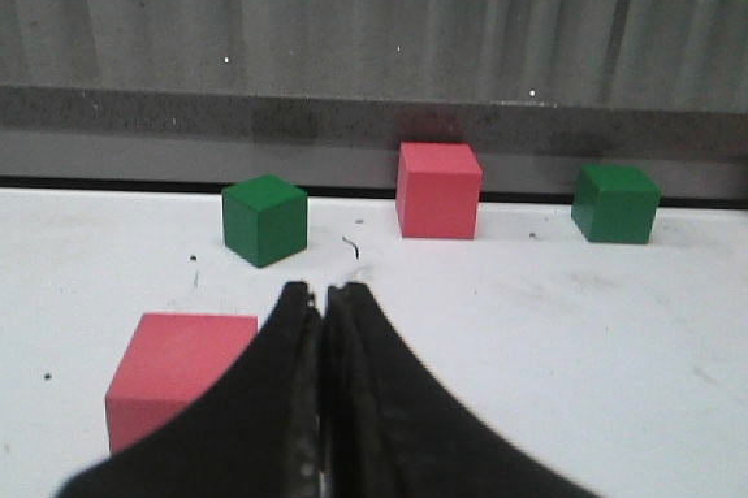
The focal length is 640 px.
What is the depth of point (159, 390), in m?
0.27
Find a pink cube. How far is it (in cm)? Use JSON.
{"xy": [440, 173], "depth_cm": 49.7}
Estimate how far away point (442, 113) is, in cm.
55.1
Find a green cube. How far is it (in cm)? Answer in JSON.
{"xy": [263, 208], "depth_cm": 45.7}
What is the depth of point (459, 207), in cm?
50.9
